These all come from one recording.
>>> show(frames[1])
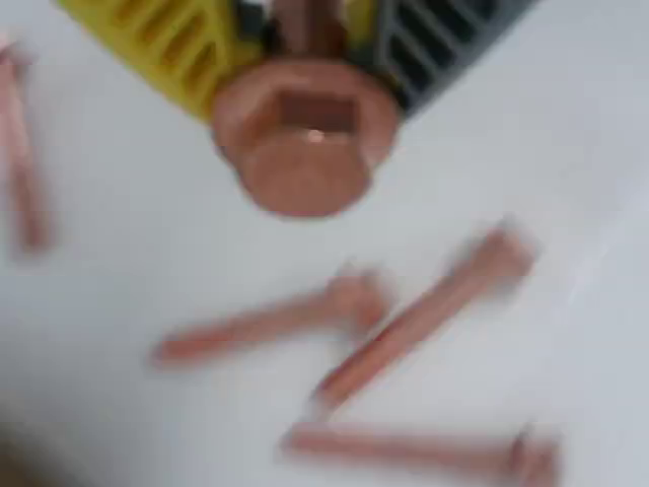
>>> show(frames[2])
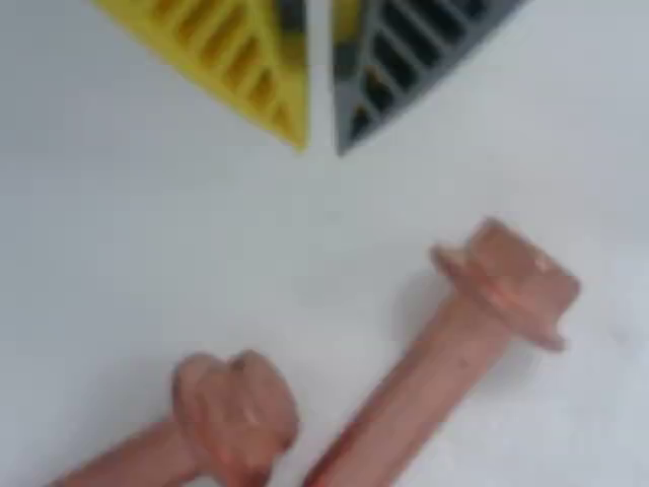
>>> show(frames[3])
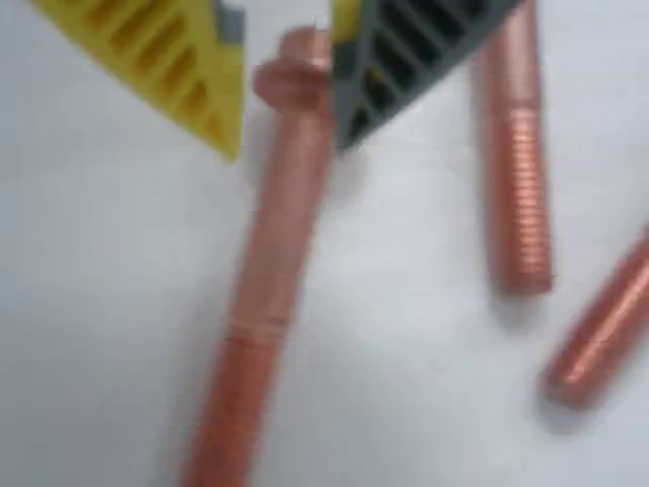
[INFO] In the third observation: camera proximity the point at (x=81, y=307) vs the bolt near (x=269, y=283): the bolt near (x=269, y=283)
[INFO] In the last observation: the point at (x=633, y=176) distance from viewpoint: 143 millimeters
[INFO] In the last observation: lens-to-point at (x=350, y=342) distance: 172 millimeters
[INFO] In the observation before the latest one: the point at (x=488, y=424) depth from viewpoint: 156 millimeters
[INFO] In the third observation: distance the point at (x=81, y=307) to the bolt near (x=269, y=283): 98 millimeters
